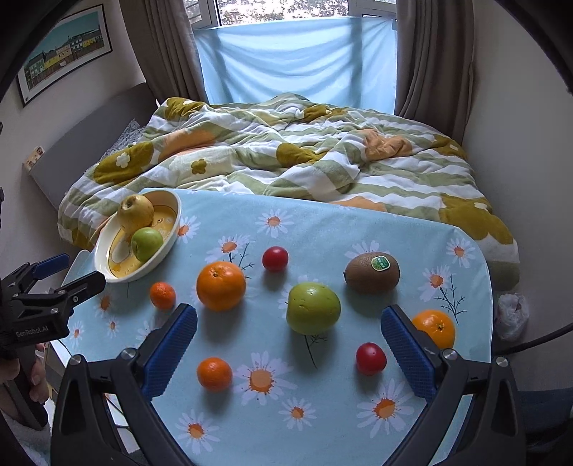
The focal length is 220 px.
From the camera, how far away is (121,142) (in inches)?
38.14

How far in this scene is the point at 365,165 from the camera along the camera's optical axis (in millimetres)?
705

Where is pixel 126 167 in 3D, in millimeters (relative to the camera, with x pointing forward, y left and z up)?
(762, 732, 353)

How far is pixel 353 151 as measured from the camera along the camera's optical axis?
664mm

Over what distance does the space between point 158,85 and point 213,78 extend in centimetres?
42.7

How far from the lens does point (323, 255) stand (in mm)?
283

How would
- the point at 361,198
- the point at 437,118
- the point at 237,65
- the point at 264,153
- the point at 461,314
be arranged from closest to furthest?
the point at 461,314
the point at 361,198
the point at 264,153
the point at 437,118
the point at 237,65

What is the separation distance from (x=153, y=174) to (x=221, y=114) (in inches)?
15.25

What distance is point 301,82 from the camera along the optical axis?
115.3cm

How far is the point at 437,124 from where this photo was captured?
3.102ft

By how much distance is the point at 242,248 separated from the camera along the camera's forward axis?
303 millimetres

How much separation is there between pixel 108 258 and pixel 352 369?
0.428 m

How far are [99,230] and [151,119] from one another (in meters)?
0.671

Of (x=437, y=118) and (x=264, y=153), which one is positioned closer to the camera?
(x=264, y=153)

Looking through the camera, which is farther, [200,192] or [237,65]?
[237,65]

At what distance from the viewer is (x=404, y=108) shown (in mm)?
985

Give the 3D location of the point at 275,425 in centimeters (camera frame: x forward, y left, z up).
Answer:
(16.7, 1.1, -18.1)

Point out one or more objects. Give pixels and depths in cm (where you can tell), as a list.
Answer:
- white plastic bag (512,315)
- kiwi (372,272): 22.3 cm
- blue daisy cloth (322,229): 30.9 cm
- green apple (313,308): 19.3 cm
- rumpled striped quilt (287,154): 69.2 cm
